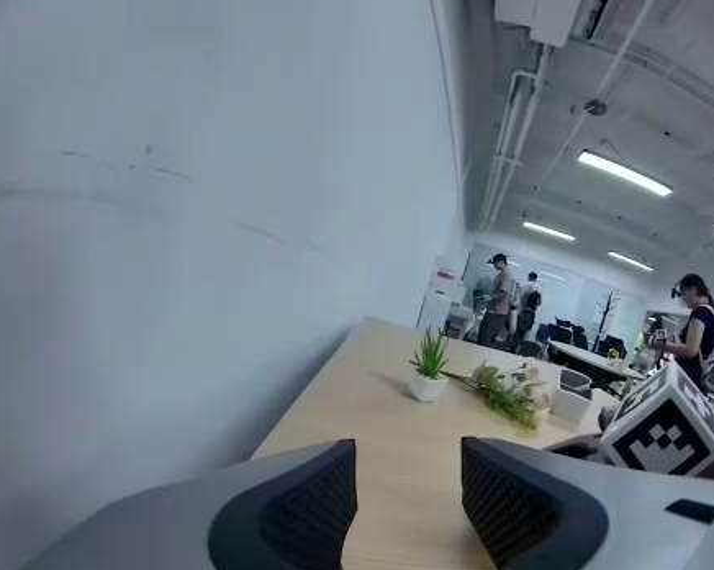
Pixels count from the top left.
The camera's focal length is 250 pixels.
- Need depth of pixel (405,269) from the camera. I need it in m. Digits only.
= 1.645
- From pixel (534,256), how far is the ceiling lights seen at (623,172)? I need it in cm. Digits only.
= 231.1
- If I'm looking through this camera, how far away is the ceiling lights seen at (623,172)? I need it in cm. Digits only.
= 175.3
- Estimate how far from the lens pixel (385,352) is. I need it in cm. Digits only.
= 62.5
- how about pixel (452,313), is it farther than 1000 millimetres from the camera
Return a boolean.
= True
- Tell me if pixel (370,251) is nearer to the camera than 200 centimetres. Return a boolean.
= True
